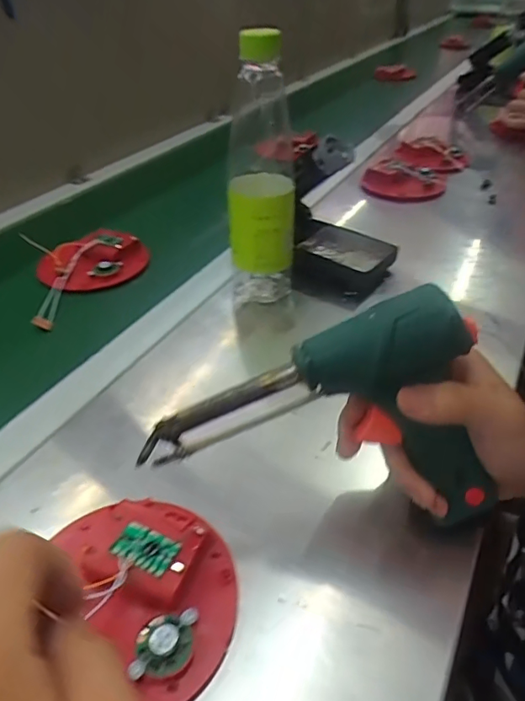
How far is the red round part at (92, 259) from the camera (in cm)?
58.9
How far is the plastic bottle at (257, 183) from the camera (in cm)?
46.5
